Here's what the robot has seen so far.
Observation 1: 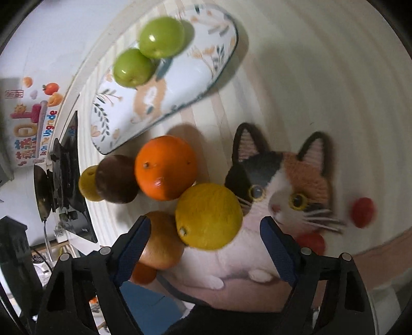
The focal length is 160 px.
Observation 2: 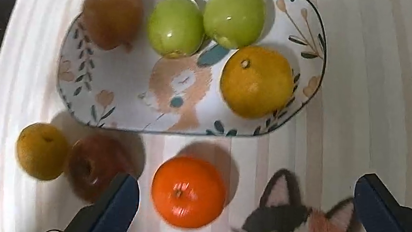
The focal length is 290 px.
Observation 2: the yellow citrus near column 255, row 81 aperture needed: 0.057 metres
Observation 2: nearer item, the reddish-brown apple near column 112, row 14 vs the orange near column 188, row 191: the orange
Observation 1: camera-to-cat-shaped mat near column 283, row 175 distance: 0.125 metres
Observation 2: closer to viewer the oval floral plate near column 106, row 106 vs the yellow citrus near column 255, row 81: the yellow citrus
